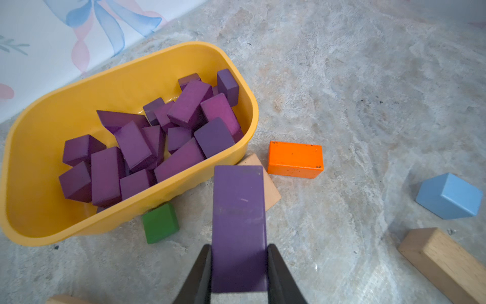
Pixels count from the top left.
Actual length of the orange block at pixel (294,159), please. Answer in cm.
5.9 cm

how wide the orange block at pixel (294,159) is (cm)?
3.6 cm

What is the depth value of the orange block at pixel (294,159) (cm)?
18.9 cm

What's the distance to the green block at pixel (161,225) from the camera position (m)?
0.181 m

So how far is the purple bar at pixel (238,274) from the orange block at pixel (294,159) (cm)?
13.0 cm

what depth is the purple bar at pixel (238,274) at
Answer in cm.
8.6 cm

